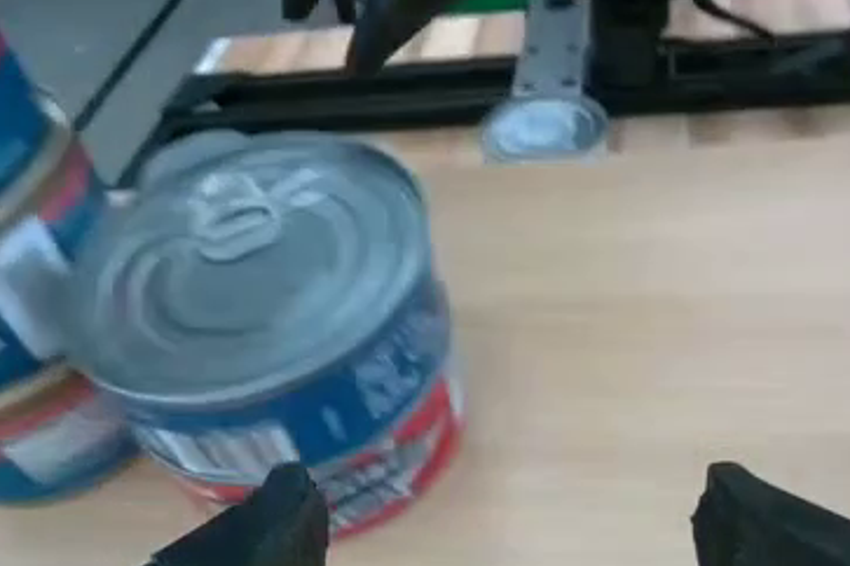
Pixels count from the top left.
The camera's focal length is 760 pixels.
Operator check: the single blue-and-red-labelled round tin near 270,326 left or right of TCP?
left
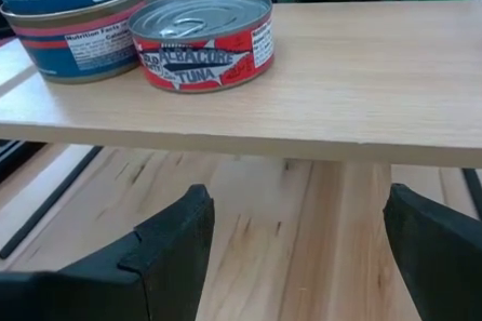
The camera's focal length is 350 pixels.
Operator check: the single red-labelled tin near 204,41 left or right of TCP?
left
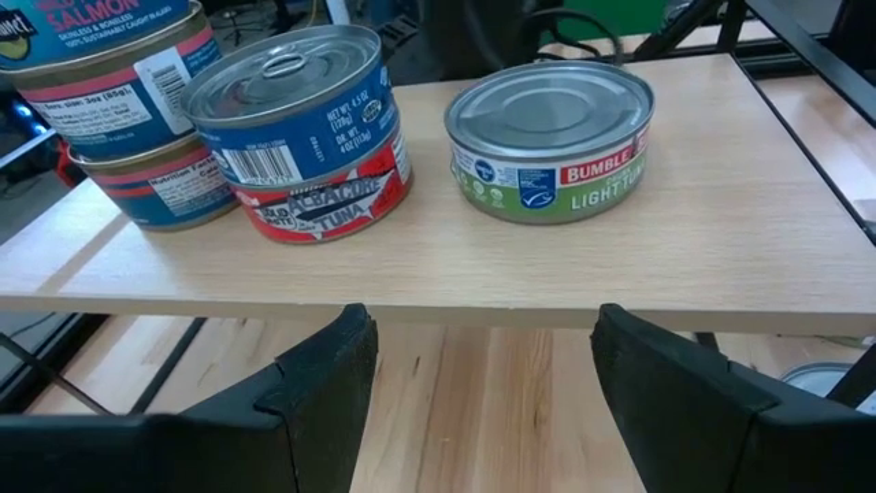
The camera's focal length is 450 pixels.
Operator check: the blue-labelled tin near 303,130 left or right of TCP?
left
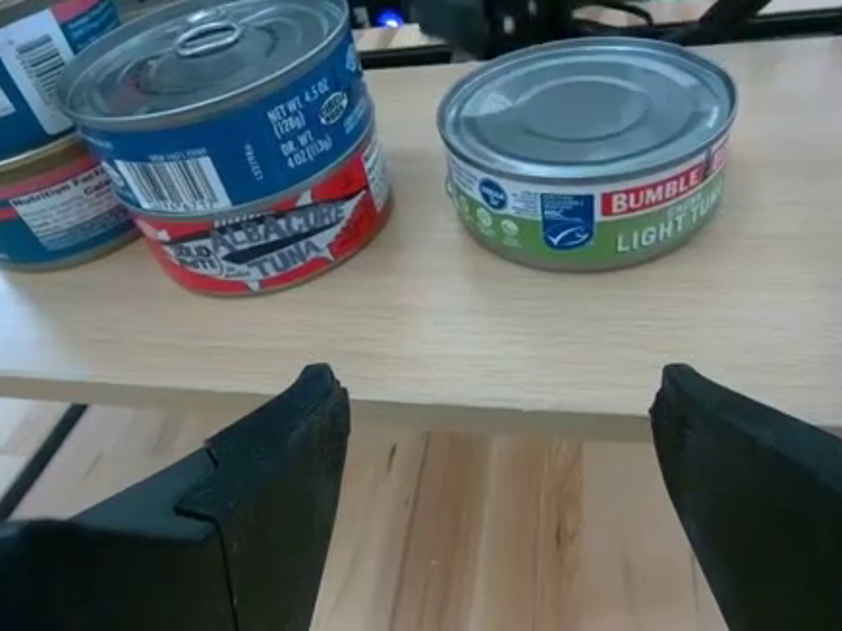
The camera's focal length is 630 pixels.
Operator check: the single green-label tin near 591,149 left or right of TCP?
right
